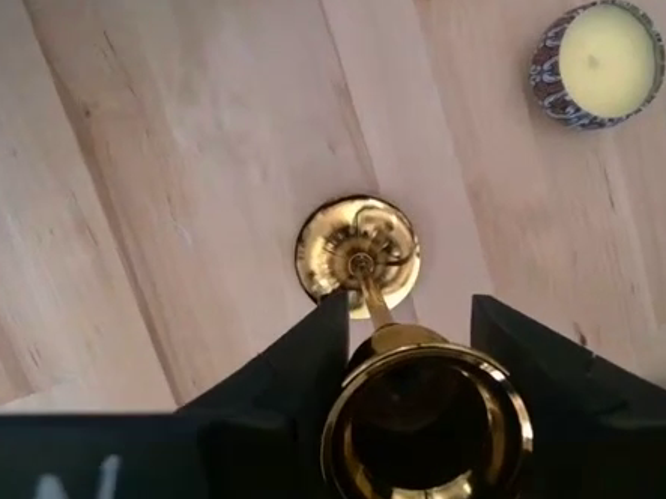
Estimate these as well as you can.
the candle seen at (597, 60) - width (millimeters) ... 65
the candle seen at (597, 60) camera range (millimeters) ... 243
